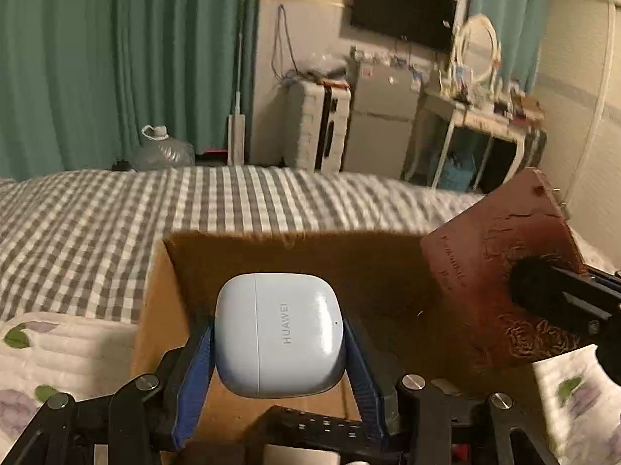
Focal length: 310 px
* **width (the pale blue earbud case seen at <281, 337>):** 1.8in
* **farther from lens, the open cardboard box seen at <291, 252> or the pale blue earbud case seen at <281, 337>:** The open cardboard box
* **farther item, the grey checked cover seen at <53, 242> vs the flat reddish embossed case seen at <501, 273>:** The grey checked cover
